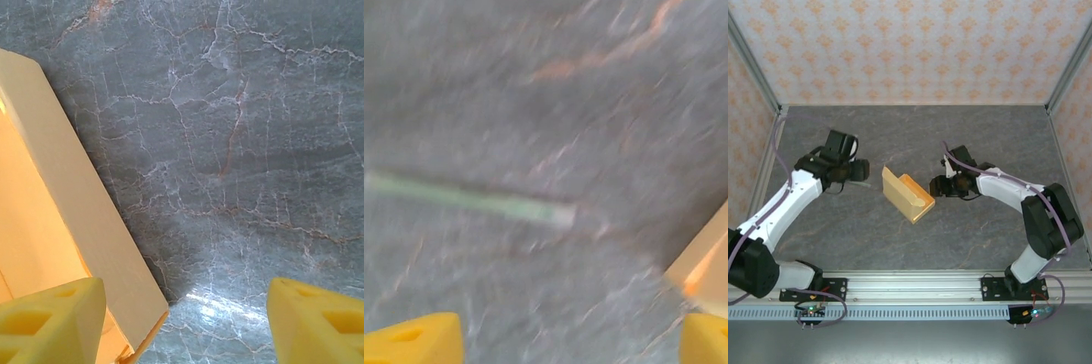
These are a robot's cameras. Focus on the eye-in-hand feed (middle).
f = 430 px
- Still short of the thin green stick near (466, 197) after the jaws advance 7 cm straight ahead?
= Yes
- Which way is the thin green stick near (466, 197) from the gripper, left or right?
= left
